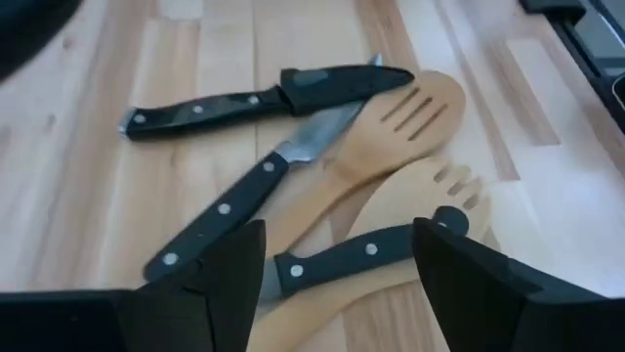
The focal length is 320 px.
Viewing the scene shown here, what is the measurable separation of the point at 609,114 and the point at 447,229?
0.26 meters

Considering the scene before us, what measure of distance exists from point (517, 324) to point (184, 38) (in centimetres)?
28.8

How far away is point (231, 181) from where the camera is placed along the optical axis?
0.20 metres

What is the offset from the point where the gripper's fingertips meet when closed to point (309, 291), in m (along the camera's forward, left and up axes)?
(0.059, 0.013, -0.041)

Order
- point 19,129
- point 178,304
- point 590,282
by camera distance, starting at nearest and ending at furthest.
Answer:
point 178,304, point 590,282, point 19,129

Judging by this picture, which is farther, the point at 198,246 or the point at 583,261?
the point at 583,261

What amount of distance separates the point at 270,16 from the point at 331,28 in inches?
2.21

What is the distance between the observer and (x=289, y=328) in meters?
0.17

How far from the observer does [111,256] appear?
178mm

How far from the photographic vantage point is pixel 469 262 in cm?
7.5

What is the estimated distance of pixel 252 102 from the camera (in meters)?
0.22

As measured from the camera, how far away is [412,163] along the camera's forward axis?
0.714ft

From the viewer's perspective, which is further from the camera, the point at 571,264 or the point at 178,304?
the point at 571,264

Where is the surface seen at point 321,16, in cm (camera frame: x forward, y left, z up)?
(28.5, -0.7, 14.7)

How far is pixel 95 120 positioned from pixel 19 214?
73 millimetres

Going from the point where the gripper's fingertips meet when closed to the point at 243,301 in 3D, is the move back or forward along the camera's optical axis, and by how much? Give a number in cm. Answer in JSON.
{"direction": "back", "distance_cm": 2.8}

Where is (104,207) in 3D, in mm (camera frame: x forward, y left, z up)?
(191, 128, -17)

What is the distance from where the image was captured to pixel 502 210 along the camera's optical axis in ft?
0.68

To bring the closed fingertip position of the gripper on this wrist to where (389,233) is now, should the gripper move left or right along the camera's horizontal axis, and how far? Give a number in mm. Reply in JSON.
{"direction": "right", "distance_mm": 31}

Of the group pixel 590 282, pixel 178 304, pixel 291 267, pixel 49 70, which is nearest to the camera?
pixel 178 304

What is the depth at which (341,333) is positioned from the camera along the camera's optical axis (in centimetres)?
16.7

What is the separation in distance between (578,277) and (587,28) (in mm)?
246

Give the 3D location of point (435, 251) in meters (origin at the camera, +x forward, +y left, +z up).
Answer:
(0.091, -0.035, -0.021)

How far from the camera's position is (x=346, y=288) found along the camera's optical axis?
0.567 feet

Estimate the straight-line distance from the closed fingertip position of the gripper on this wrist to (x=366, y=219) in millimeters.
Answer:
90

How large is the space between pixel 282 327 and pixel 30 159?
0.19m

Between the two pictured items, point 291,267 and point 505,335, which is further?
point 291,267
